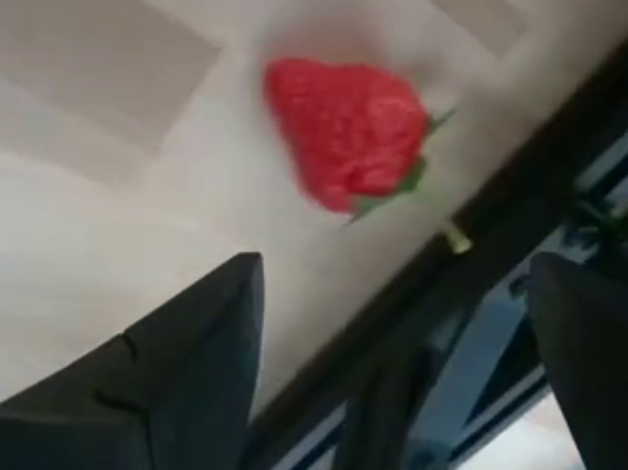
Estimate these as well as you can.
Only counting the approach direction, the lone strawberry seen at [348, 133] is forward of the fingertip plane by 2.1 centimeters.
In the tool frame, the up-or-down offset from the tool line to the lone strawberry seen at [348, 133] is 2.0 centimeters up.
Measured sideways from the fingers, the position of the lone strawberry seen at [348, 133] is 1.1 centimeters to the left.
